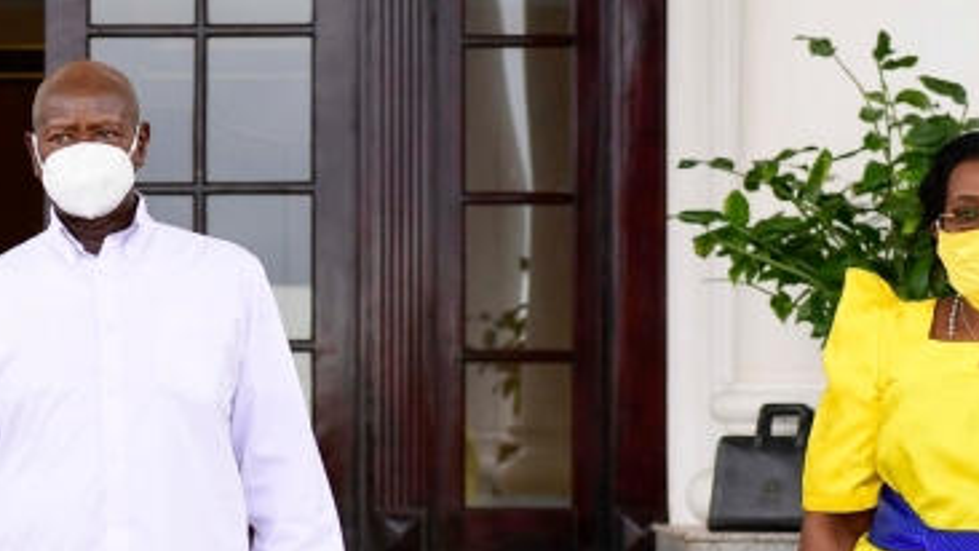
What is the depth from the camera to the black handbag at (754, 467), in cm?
652.7
